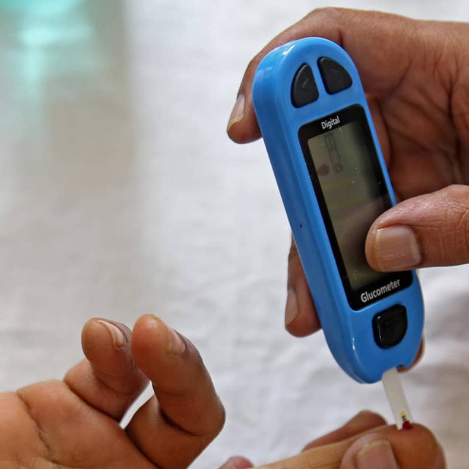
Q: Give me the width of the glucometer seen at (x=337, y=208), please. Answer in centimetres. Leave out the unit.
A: 2.9
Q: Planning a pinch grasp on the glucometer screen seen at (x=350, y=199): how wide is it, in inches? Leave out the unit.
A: 0.8
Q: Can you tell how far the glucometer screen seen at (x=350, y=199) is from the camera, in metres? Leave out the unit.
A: 0.314
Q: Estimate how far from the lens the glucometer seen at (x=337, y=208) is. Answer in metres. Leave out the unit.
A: 0.312
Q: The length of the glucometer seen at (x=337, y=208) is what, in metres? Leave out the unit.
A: 0.110
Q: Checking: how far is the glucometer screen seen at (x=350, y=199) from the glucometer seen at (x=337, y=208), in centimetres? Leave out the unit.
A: 0.6
